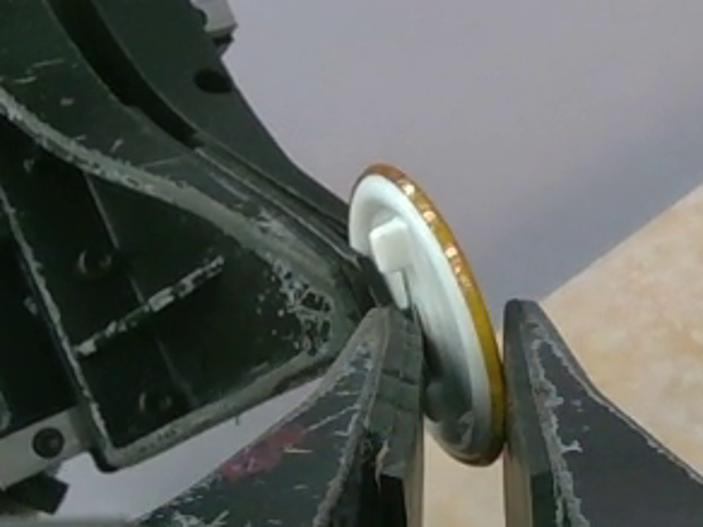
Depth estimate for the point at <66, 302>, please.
~21 cm
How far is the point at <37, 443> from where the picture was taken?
~22 cm
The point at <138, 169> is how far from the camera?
~18 cm
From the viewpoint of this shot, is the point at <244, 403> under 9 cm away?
Nope
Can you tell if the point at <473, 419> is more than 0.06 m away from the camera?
Yep
